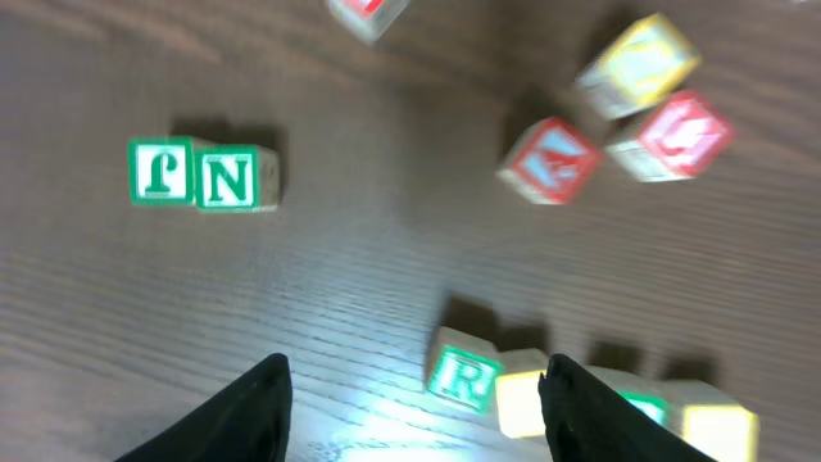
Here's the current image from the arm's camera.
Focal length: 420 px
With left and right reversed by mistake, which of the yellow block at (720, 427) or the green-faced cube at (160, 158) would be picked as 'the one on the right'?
the green-faced cube
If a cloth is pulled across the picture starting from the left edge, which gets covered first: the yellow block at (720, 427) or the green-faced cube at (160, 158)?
the green-faced cube
